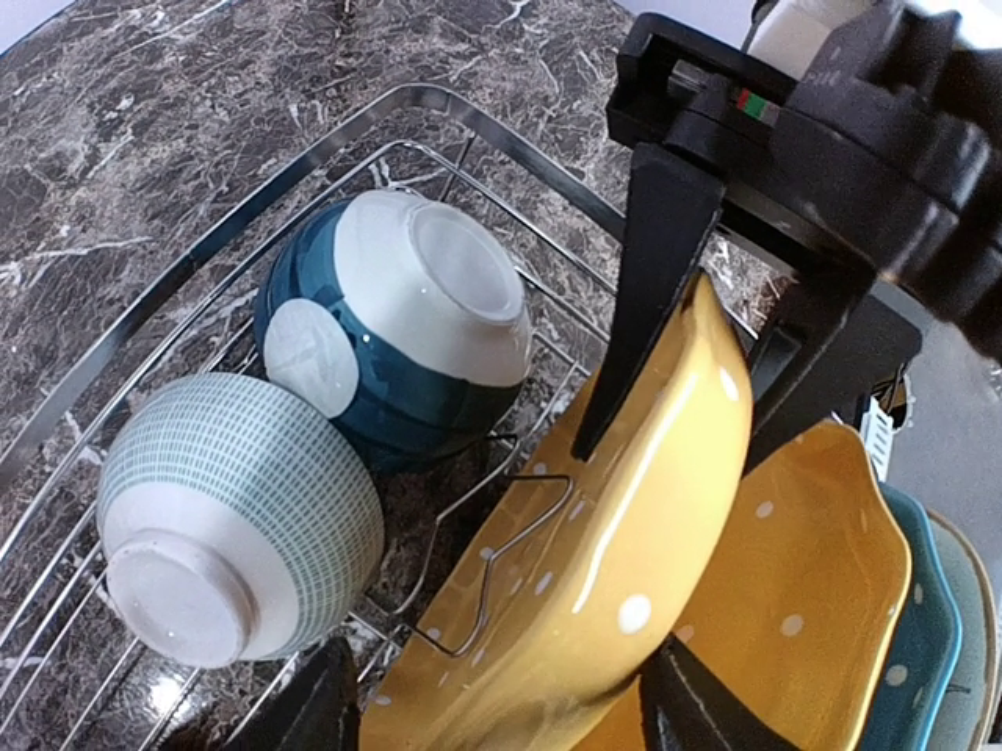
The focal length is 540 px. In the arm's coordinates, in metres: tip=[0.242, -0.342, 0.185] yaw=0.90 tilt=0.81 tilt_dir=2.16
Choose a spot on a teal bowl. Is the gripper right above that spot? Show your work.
Teal bowl: pixel (400, 321)
Where the gripper would land: (500, 662)
Error right in the picture ≈ -0.015 m
Error up in the picture ≈ 0.090 m
Picture right, in the arm's axes = (cos(yaw), sin(yaw)) = (cos(0.90), sin(0.90)) = (0.622, 0.783)
Picture up, in the arm's axes = (-sin(yaw), cos(yaw)) = (-0.783, 0.622)
Move = error right × picture right + error up × picture up = -0.015 × (0.622, 0.783) + 0.090 × (-0.783, 0.622) = (-0.080, 0.044) m
Goal = tip + move = (0.242, -0.342) + (-0.080, 0.044) = (0.162, -0.298) m
Distance to move = √((-0.080)² + 0.044²) = 0.091 m
Lined up (within 0.02 m)? 0.091 ≥ 0.02, so no
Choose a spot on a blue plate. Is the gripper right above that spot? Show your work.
Blue plate: pixel (924, 626)
Where the gripper would land: (500, 662)
Error right in the picture ≈ 0.136 m
Error up in the picture ≈ -0.016 m (as if seen from straight overhead; perspective puts the point's pixel above the landing spot)
Picture right, in the arm's axes = (cos(yaw), sin(yaw)) = (cos(0.90), sin(0.90)) = (0.622, 0.783)
Picture up, in the arm's axes = (-sin(yaw), cos(yaw)) = (-0.783, 0.622)
Move = error right × picture right + error up × picture up = 0.136 × (0.622, 0.783) + (-0.016) × (-0.783, 0.622) = (0.097, 0.097) m
Goal = tip + move = (0.242, -0.342) + (0.097, 0.097) = (0.339, -0.245) m
Distance to move = √(0.097² + 0.097²) = 0.137 m
Lined up (within 0.02 m)? 0.137 ≥ 0.02, so no
